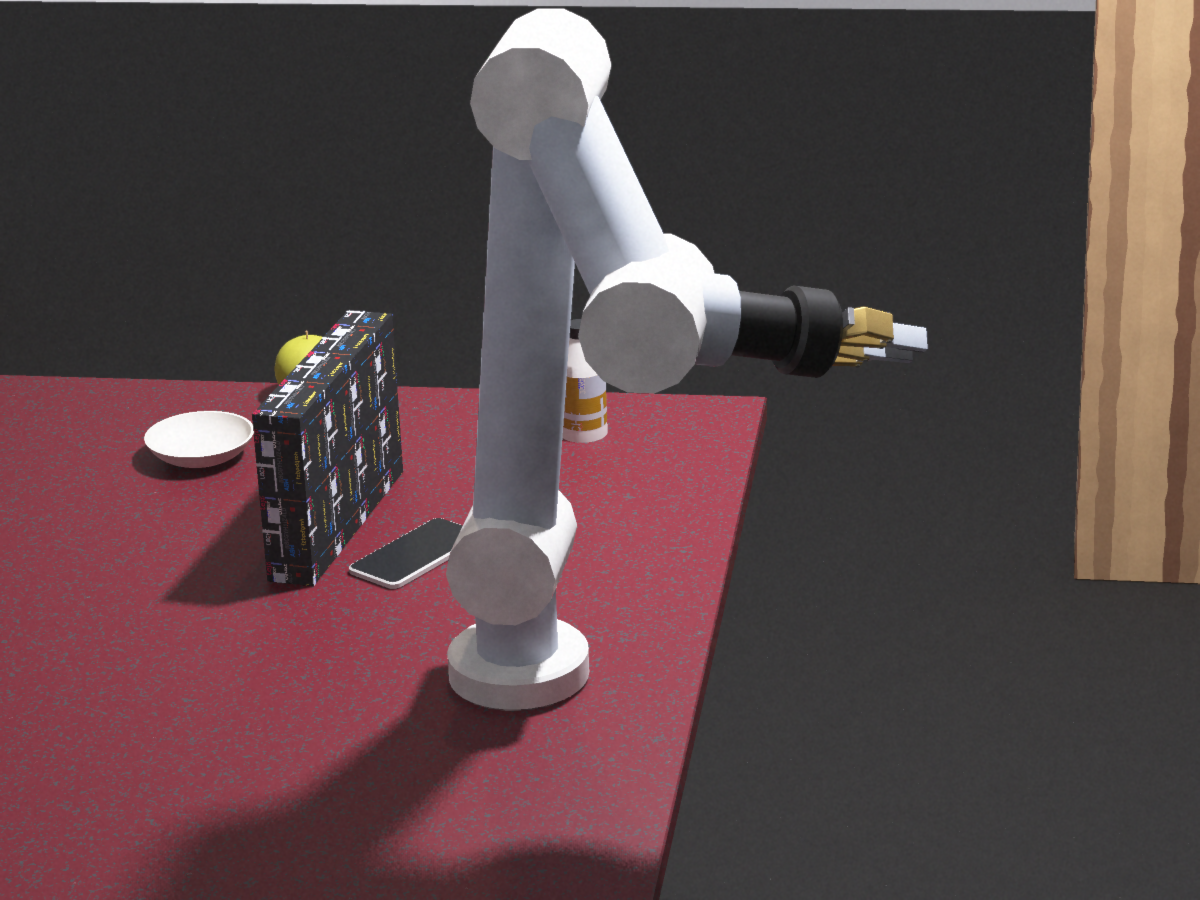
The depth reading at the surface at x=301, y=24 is 25 feet.
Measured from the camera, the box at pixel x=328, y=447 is 10 feet away.
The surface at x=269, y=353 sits 19 feet from the camera.
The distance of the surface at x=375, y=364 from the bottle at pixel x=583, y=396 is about 1 foot.
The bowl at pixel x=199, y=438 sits 11 feet from the camera.
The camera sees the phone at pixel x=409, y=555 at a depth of 10 feet.
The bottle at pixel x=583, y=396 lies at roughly 11 feet from the camera.
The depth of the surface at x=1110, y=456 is 15 feet.
